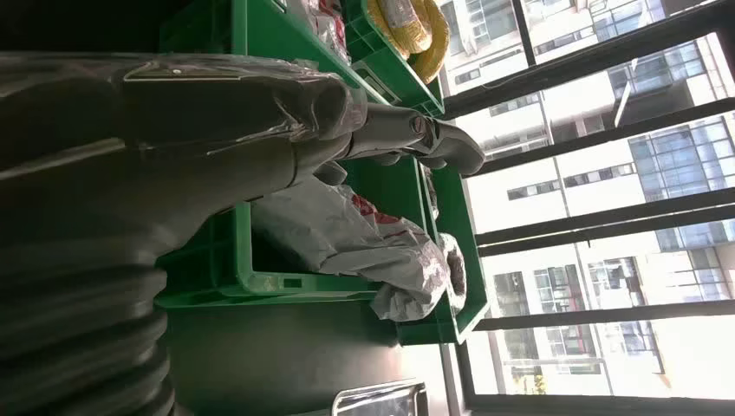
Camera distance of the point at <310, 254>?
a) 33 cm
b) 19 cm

a

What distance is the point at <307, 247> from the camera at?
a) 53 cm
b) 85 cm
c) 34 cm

c

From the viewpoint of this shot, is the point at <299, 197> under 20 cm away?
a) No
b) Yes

a

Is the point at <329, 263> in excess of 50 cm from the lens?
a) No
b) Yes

a

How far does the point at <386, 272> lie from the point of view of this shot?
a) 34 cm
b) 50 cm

a

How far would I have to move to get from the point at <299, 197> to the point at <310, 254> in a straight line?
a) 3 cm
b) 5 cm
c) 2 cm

b

